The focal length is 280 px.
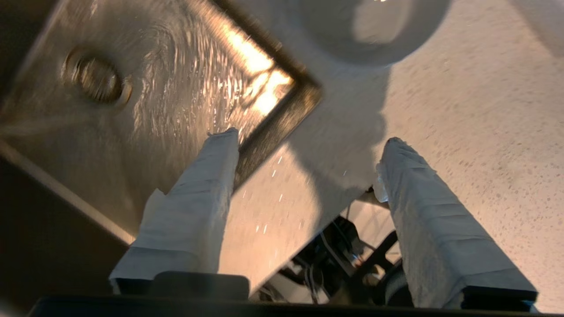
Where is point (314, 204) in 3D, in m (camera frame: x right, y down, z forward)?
(0.034, 0.050, 0.315)

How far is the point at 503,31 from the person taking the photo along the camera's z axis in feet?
0.832

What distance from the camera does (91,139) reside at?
510 mm

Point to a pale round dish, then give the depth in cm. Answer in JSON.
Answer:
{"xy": [374, 26], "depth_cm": 25.8}

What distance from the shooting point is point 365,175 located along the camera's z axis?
30.2 centimetres

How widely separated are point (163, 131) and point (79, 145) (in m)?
0.165

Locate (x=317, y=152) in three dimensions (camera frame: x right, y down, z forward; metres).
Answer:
(0.035, -0.008, 0.300)

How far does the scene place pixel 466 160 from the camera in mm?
290

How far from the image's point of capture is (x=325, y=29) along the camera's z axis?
0.862 ft

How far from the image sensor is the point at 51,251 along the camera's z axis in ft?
1.561

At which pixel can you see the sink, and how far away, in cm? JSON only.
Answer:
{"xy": [131, 110], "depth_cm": 49.5}

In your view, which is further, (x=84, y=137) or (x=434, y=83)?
(x=84, y=137)

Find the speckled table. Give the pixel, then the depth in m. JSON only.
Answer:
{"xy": [463, 110], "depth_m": 0.276}

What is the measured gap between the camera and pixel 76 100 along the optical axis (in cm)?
49.3

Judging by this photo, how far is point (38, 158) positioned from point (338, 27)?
59.1 centimetres

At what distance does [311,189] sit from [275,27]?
0.168 m

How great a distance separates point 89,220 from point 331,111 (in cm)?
53.8

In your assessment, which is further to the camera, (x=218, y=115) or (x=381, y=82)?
(x=218, y=115)

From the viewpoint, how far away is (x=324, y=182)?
1.007 ft

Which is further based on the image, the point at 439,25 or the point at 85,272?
the point at 85,272
